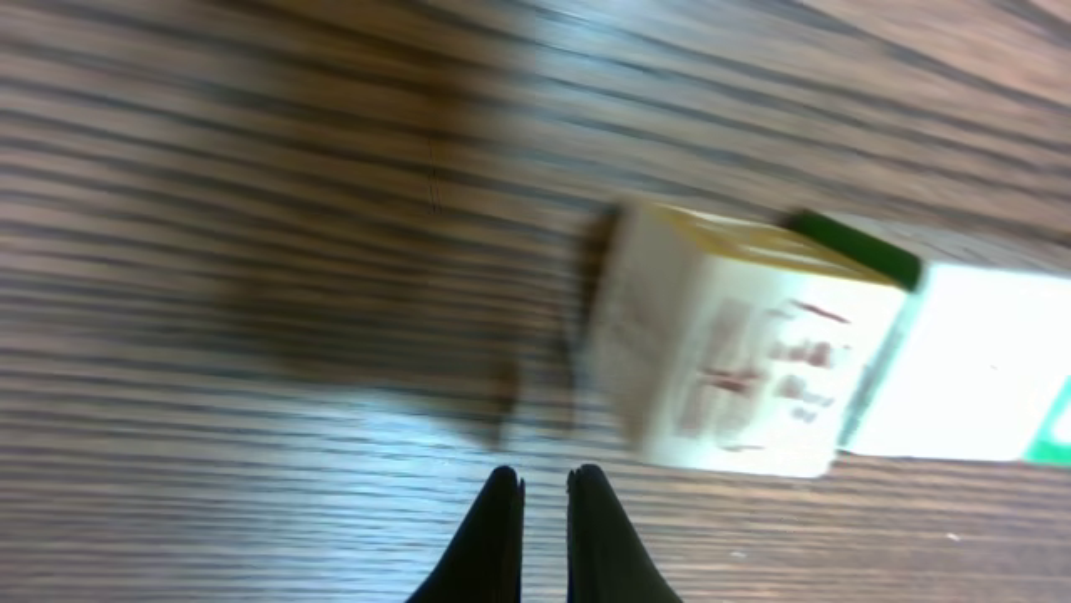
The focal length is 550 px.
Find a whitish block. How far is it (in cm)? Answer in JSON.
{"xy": [742, 324], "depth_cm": 6.9}
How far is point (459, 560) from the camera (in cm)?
6.3
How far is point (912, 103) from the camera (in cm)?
8.9
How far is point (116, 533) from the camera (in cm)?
9.9
